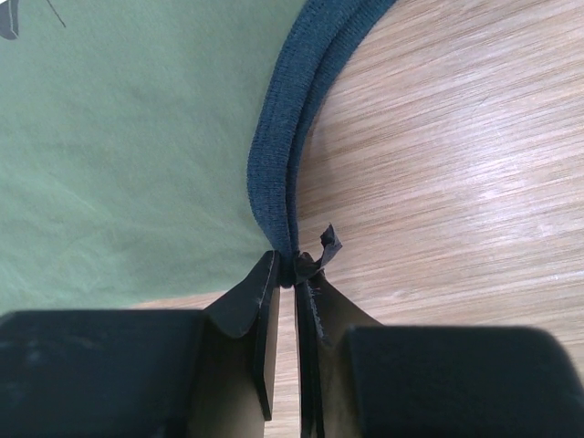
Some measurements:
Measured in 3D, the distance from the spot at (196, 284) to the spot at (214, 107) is 3.7 inches.
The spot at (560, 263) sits 5.8 inches from the camera.
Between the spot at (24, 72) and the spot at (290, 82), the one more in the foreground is the spot at (290, 82).
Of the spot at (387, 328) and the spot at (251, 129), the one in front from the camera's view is the spot at (387, 328).
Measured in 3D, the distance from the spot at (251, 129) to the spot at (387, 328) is 5.4 inches.
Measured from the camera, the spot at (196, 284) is 7.6 inches away.
